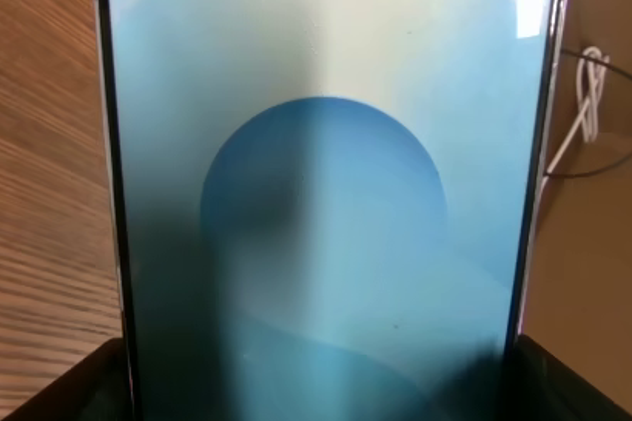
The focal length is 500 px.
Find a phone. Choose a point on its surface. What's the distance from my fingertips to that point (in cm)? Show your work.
Where the fingertips would meet: at (314, 366), depth ≈ 9.5 cm
Phone: at (329, 47), depth ≈ 7.8 cm
Forward = object depth - fingertip depth = 7.8 - 9.5 = -1.7 cm
Right of the fingertips ≈ 0.2 cm
Down from the fingertips ≈ -5.6 cm
Total distance = √(forward² + right² + down²) = √((-1.7)² + 0.2² + (-5.6)²) = 5.9 cm
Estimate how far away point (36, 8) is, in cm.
21.7
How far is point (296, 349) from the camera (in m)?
0.089
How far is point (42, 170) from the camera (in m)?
0.242
